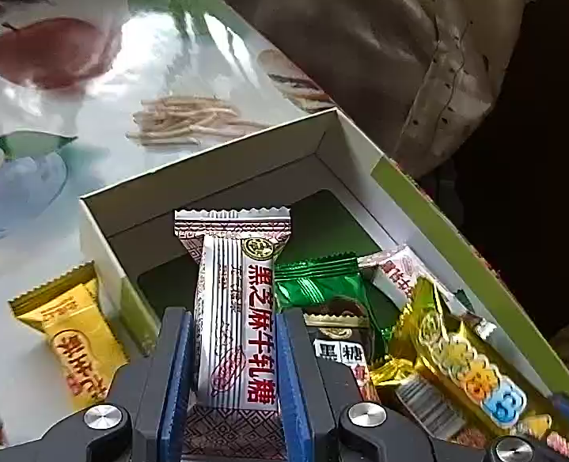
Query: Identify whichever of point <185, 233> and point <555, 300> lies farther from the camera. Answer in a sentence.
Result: Point <555, 300> is further away.
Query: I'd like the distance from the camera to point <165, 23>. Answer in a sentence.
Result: The depth is 32.0 cm.
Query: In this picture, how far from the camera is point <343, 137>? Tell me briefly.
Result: 25.8 cm.
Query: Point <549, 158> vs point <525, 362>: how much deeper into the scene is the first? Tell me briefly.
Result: By about 60.7 cm.
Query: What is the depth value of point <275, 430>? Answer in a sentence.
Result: That's 10.3 cm.
